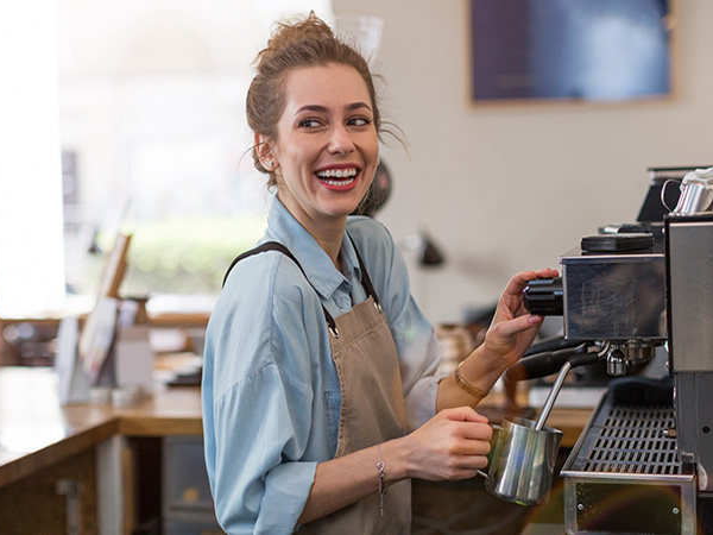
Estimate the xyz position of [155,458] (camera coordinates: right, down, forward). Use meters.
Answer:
(-0.52, 0.49, 2.29)

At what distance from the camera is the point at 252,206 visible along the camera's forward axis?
1735 mm

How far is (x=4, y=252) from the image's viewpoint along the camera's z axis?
236 inches

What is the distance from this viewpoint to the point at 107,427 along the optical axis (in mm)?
2127

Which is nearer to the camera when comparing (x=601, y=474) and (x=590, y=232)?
(x=601, y=474)

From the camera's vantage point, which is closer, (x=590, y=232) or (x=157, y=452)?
(x=157, y=452)

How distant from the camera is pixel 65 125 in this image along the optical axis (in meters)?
6.00

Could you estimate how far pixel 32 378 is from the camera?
2.88m

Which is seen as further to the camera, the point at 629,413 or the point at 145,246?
the point at 145,246

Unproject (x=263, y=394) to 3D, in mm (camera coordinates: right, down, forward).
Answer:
(-122, 166, 1170)

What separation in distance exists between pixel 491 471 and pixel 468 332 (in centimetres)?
141

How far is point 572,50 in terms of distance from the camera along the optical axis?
4.01 m

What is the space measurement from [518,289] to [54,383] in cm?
185

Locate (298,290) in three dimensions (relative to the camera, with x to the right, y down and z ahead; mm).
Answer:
(-80, 32, 1238)

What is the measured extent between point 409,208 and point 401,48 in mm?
748

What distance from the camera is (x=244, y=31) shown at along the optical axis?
5715 mm

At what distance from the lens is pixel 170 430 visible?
84.5 inches

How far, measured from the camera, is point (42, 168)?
602 cm

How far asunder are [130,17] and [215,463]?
5125 millimetres

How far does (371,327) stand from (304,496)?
324mm

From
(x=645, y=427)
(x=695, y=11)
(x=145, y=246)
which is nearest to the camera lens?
(x=645, y=427)

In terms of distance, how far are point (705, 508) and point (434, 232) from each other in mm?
3163

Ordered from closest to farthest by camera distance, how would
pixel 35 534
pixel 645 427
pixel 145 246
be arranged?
pixel 645 427, pixel 35 534, pixel 145 246
